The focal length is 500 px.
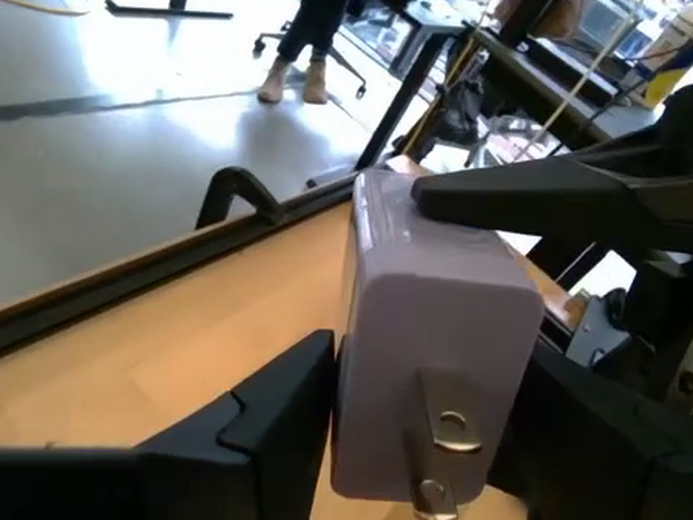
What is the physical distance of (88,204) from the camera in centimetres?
152.5

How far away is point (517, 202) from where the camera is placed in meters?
0.088

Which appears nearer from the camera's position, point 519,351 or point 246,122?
point 519,351

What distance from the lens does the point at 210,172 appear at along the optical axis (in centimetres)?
188.7

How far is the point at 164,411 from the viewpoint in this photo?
1.085 ft

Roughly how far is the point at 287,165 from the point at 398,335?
83.72 inches

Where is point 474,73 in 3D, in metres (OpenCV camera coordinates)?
(0.247, -0.359, 0.952)

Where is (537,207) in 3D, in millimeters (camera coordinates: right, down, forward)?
(34, -9, 88)

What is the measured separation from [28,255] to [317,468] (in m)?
1.472

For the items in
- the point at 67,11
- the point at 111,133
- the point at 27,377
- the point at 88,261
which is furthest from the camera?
the point at 67,11

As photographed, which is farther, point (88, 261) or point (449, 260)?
point (88, 261)

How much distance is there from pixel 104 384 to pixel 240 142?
6.196ft

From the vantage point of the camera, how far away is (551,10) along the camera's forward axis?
36.49 inches

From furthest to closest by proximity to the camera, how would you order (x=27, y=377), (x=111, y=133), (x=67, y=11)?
(x=67, y=11)
(x=111, y=133)
(x=27, y=377)

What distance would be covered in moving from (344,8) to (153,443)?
2.573 meters

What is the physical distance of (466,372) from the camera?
0.077 meters

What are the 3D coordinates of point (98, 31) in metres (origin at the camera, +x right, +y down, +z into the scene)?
(-1.068, -0.985, 2.200)

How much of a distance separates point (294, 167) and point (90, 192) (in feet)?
2.753

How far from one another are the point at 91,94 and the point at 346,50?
1.718 meters

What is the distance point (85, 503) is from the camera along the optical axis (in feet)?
0.122

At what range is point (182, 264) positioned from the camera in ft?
1.336

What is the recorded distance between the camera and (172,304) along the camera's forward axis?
39.1 centimetres

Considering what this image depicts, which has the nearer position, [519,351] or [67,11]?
[519,351]
